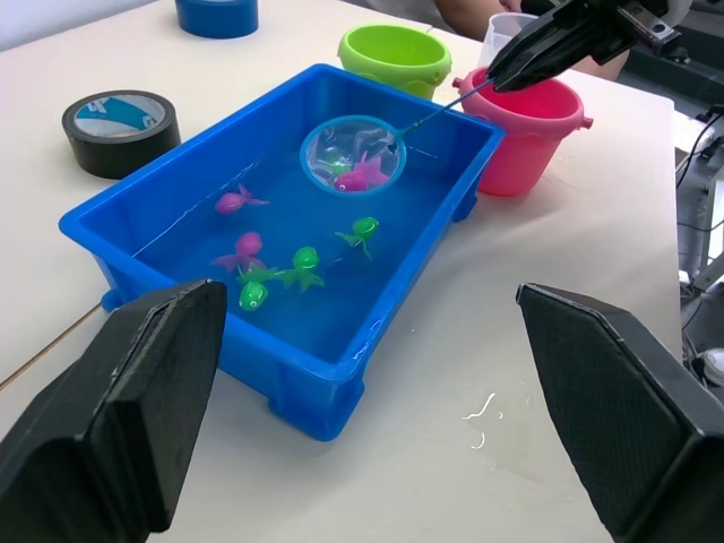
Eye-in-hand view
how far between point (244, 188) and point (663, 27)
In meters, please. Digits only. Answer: 0.302
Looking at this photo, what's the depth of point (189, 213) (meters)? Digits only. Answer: 0.332
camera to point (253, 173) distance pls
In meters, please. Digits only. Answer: 0.386
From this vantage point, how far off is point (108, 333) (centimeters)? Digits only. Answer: 6.7
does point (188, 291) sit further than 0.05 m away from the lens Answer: Yep
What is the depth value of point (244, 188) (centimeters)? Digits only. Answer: 37.1
